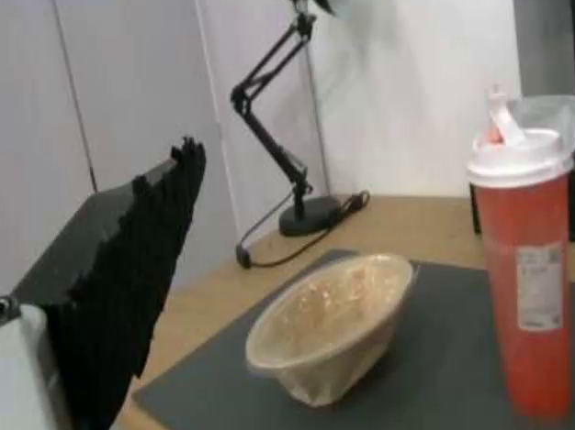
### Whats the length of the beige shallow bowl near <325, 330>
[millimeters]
~194 mm

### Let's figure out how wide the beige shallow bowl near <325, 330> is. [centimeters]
~13.0 cm

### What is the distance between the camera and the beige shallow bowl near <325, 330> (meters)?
~0.550 m

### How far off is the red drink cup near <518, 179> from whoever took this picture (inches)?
~14.0 in

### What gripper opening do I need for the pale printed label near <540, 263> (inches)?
~1.5 in

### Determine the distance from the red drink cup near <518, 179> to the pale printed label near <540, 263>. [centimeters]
~6.0 cm

